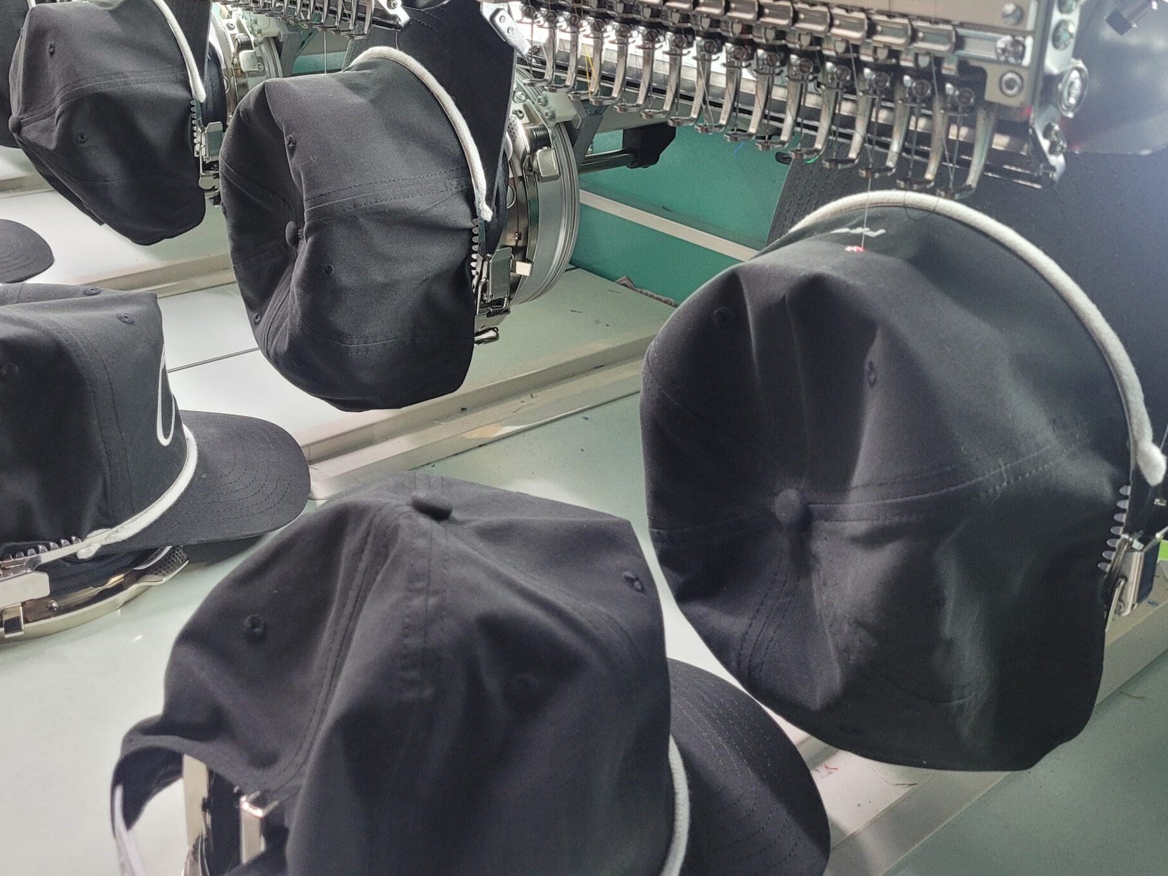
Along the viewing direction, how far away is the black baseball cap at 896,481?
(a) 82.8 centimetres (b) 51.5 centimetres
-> (b) 51.5 centimetres
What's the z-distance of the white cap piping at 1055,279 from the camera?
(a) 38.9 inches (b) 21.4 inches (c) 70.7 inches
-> (b) 21.4 inches
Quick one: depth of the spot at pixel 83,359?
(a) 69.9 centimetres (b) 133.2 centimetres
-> (a) 69.9 centimetres
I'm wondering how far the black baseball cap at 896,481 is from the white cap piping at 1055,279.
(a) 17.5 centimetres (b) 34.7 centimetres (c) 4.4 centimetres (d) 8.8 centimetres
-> (d) 8.8 centimetres
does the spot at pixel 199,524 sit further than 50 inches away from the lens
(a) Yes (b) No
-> (b) No
